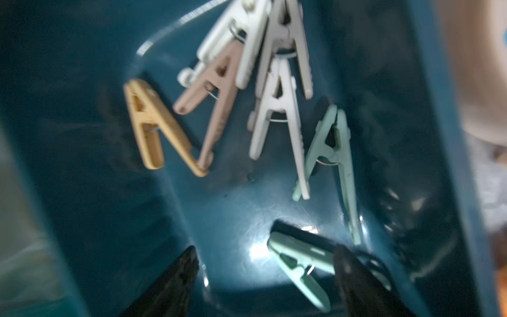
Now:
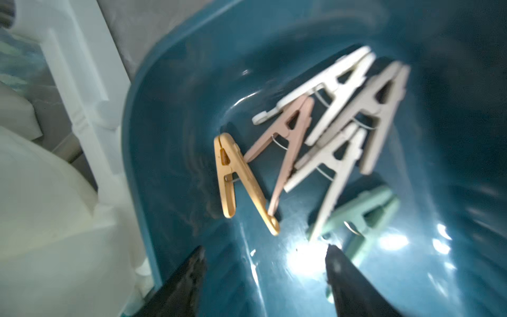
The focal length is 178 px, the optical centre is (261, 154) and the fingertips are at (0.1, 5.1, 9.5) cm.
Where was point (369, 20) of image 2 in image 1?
out of view
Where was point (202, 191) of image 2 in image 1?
[118, 142]
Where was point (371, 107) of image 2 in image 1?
[281, 32]
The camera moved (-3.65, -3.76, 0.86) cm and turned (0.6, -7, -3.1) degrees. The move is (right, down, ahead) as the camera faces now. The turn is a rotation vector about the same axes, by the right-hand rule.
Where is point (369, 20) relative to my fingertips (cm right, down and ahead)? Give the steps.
Match in image 1: out of view, so can't triangulate
Estimated depth ~ 9.1 cm
Right of the camera ~ 5.5 cm
Down from the camera ~ -6.4 cm
From the fingertips = (right, down, depth) - fingertips = (5.5, -6.4, 9.1) - (0.1, 5.1, 9.5) = (5.4, -11.5, -0.4) cm
Between the fingers? no
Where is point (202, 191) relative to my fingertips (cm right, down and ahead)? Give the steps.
Match in image 1: (118, 142)
Lens distortion: small
Without the rotation = (118, 142) rotated by (-0.6, 7, 3.1) degrees = (152, 138)
Shift in y = 138 - 191 = -53 px
Pixels from centre = 138 - 154 = -16 px
Depth = (focal length * move down - pixels from centre * move ahead) / shift = (178 * (-3.76) - (-16) * 0.86) / (-53) = (-669.28 - (-13.76)) / (-53) = -655.52 / (-53) = 12.4 cm
Right of the camera ~ -4.1 cm
Down from the camera ~ 2.4 cm
From the fingertips = (right, down, depth) - fingertips = (-4.1, 2.4, 12.4) - (0.1, 5.1, 9.5) = (-4.2, -2.7, 2.9) cm
Between the fingers? no
